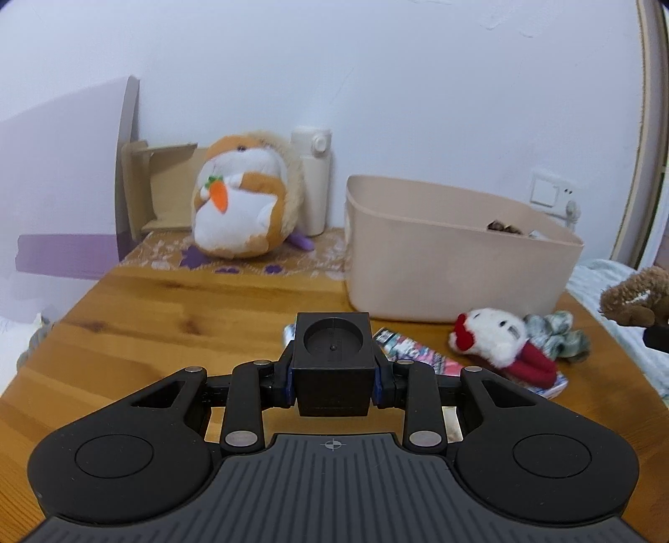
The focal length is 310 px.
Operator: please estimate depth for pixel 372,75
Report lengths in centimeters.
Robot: 44.9 centimeters
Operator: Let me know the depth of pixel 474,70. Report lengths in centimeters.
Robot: 43.7 centimeters
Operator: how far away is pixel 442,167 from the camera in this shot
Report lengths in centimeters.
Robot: 52.9 centimeters
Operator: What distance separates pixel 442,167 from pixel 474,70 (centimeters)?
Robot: 20.4 centimeters
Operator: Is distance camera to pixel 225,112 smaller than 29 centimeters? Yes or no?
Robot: No
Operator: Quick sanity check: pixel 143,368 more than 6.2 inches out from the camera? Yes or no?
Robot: Yes
